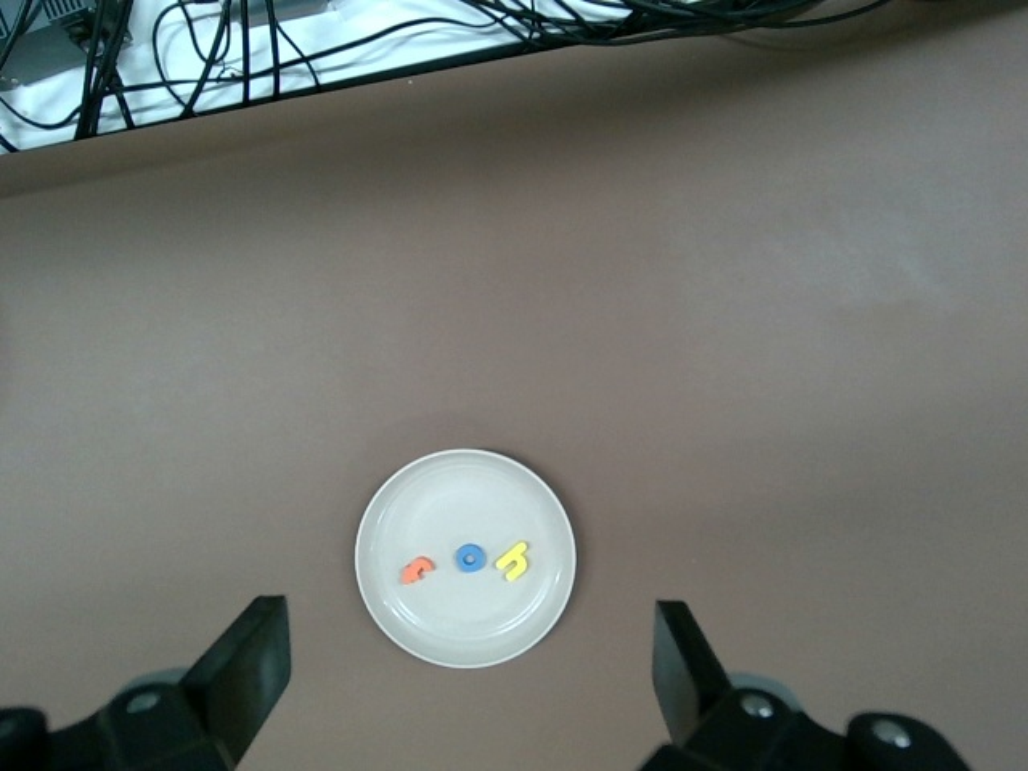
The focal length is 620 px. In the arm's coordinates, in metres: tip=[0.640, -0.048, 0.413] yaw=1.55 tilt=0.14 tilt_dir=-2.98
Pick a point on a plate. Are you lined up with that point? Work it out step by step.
Plate: at (466, 538)
Where the gripper would land: (514, 464)
Gap right in the picture ≈ -0.046 m
Gap up in the picture ≈ -0.071 m
Picture right, in the arm's axes = (cos(yaw), sin(yaw)) = (cos(1.55), sin(1.55)) = (0.021, 1.000)
Picture up, in the arm's axes = (-sin(yaw), cos(yaw)) = (-1.000, 0.021)
Move = gap right × picture right + gap up × picture up = -0.046 × (0.021, 1.000) + (-0.071) × (-1.000, 0.021) = (0.070, -0.047) m
Target = tip + move = (0.640, -0.048) + (0.070, -0.047) = (0.710, -0.095) m
Length of the move = √(0.070² + (-0.047)²) = 0.084 m
Lined up (within 0.02 m)? 0.084 ≥ 0.02, so no
